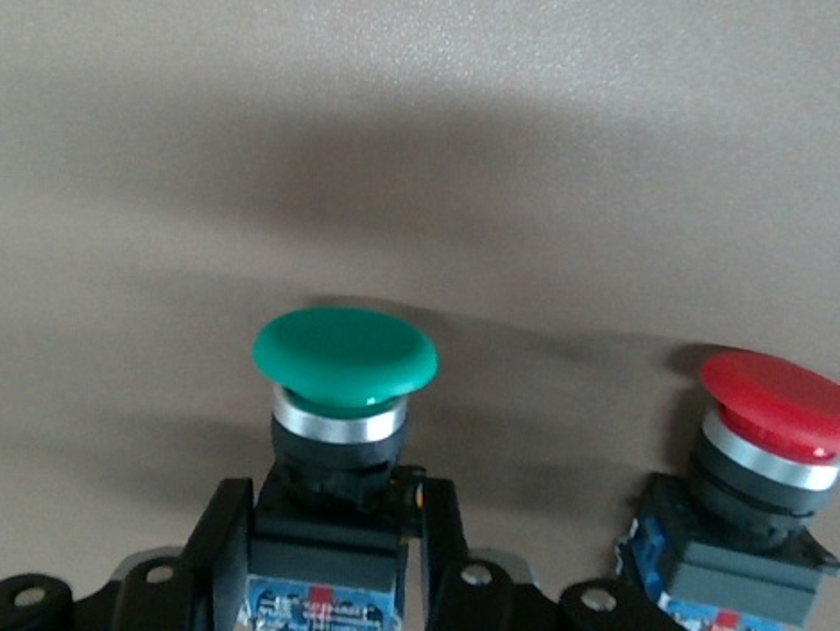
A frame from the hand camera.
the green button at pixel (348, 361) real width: 3.8 cm
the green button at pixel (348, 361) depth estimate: 14.3 cm
